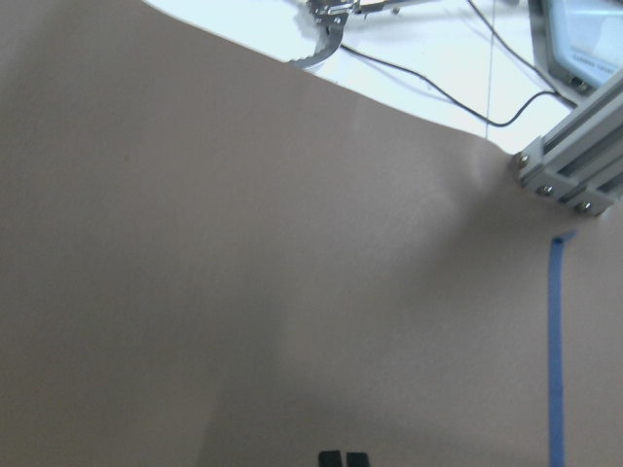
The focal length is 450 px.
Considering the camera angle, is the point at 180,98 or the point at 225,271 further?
the point at 180,98

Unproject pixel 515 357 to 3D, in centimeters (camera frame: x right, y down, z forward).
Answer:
(12.0, 7.1, 26.6)

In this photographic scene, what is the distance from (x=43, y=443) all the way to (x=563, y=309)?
295mm

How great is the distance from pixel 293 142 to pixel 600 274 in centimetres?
23.1

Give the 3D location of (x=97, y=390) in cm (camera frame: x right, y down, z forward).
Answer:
(-9.4, 6.8, 19.9)

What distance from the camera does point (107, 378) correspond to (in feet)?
0.66

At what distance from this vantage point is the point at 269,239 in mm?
254

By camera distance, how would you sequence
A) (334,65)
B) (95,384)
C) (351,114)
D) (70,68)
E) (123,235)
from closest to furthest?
(95,384), (123,235), (70,68), (351,114), (334,65)

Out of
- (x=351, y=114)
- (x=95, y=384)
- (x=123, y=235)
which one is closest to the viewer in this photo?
(x=95, y=384)

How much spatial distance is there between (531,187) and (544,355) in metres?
0.12

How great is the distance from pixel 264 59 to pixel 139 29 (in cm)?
8.2

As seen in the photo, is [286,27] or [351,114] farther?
[286,27]

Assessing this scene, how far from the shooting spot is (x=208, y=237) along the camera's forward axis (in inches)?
9.64

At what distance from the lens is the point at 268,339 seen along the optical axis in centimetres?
23.0

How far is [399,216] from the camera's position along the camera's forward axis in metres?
0.29

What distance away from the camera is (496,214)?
0.31 metres

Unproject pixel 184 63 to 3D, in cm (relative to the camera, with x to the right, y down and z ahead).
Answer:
(-8.2, -11.1, 29.1)

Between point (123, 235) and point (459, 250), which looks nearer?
point (123, 235)

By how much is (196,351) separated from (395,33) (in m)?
0.46

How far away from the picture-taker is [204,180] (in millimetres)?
259

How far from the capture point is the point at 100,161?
0.808ft

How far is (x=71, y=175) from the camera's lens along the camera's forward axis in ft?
0.78

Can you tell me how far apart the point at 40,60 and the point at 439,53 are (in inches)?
17.09
